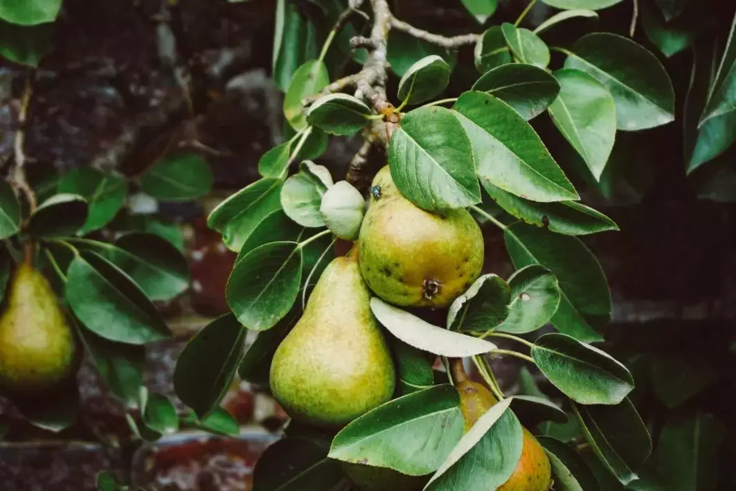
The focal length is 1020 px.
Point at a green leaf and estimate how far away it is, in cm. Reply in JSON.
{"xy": [405, 432], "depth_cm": 51.8}
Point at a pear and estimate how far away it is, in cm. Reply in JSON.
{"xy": [334, 352], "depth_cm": 52.8}
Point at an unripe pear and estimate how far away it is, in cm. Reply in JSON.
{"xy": [417, 249], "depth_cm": 50.8}
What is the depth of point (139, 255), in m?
0.760
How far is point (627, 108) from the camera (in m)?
0.660
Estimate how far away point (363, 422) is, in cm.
50.8
